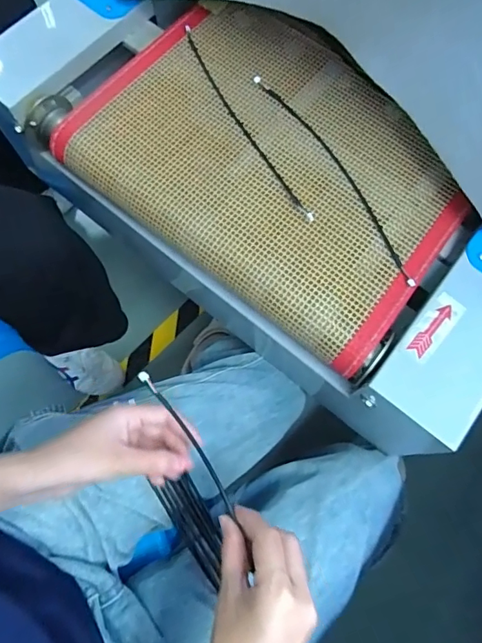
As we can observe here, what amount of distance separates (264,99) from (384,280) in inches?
9.41

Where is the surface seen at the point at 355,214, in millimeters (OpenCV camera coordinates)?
(115, -107, 464)

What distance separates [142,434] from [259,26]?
0.471 m

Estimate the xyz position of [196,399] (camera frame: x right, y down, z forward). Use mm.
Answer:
(-49, 85, 533)

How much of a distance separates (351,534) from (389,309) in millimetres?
226

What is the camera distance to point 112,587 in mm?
440

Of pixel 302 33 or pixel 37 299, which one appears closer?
pixel 302 33

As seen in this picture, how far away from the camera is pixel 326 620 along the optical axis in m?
0.456

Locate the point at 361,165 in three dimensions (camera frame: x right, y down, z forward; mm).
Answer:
(128, -166, 490)

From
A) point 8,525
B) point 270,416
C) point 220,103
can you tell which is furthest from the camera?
point 270,416

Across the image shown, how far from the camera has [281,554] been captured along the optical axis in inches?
12.17

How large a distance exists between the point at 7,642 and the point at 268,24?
2.053 ft

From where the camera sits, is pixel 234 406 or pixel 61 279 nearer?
pixel 234 406

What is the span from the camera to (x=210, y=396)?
0.537 m

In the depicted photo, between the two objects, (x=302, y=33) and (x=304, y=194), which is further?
(x=302, y=33)

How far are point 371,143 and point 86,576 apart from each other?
0.502m

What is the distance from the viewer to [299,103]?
50.5cm

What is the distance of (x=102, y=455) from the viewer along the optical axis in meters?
0.366

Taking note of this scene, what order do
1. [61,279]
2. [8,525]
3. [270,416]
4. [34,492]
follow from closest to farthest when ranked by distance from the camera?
[34,492] → [8,525] → [270,416] → [61,279]

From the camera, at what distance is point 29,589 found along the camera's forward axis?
0.362m

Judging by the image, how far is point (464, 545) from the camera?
3.481ft

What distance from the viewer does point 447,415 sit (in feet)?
1.302

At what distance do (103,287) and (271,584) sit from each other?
565 millimetres
